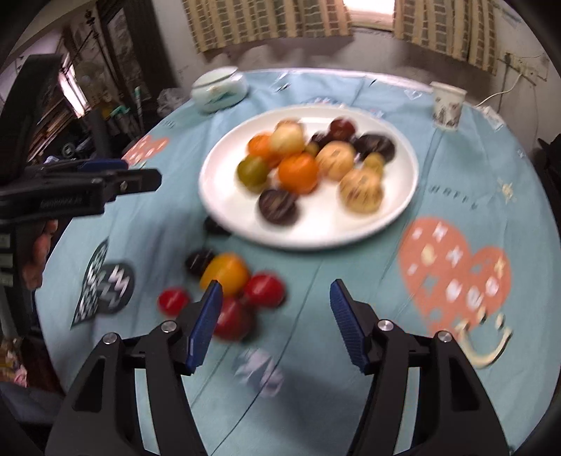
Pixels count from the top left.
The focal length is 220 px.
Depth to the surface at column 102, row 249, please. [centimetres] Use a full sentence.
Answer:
In this image, the depth of the surface at column 102, row 249 is roughly 25.1 centimetres.
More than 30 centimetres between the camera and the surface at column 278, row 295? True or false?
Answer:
False
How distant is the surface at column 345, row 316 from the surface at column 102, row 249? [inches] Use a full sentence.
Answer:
The vector from the surface at column 102, row 249 to the surface at column 345, row 316 has a length of 13.4 inches.
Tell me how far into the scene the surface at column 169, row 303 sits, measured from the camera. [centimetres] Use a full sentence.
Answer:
The z-distance from the camera to the surface at column 169, row 303 is 17.1 centimetres.
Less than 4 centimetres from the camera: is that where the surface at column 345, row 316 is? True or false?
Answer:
False
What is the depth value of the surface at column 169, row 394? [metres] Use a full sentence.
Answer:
In this image, the depth of the surface at column 169, row 394 is roughly 0.042 metres.
